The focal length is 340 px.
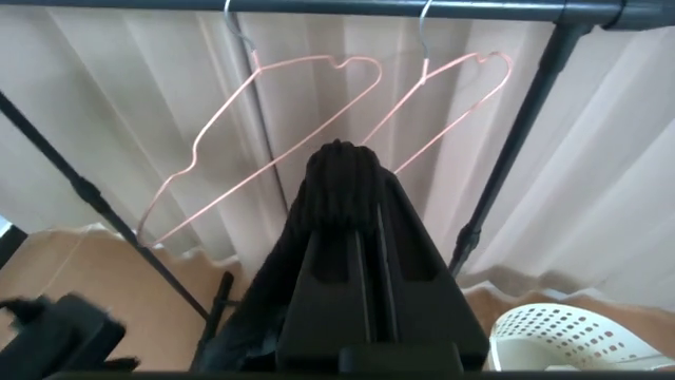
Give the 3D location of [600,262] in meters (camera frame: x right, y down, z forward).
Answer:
(0.821, 0.228, 1.066)

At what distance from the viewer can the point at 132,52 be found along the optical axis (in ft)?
2.266

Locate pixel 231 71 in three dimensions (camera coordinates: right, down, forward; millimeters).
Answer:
(-205, -229, 663)

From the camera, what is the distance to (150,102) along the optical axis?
791 mm

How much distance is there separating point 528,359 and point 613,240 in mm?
495

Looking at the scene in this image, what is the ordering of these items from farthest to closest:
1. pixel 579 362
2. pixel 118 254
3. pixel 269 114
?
pixel 118 254 > pixel 579 362 > pixel 269 114

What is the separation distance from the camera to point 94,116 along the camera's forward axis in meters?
0.881

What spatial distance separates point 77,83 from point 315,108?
569 millimetres

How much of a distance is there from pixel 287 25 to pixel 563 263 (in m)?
1.093

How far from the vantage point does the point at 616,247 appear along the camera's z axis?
38.82 inches

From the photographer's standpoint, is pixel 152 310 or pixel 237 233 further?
pixel 152 310

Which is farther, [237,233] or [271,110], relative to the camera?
[237,233]

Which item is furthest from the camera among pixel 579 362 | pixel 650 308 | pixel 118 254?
pixel 118 254

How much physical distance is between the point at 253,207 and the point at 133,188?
15.97 inches

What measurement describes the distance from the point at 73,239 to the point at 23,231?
0.216 meters

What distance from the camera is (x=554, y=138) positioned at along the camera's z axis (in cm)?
70.2

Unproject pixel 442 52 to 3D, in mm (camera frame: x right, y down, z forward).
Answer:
(180, -236, 590)

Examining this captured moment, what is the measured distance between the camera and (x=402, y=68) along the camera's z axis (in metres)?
0.644

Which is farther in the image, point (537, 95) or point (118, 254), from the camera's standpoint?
point (118, 254)

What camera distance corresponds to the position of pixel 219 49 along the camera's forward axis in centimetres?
64.3

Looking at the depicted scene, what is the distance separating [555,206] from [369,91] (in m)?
0.590

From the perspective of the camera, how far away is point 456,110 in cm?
65.8

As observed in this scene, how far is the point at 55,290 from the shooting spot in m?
1.415
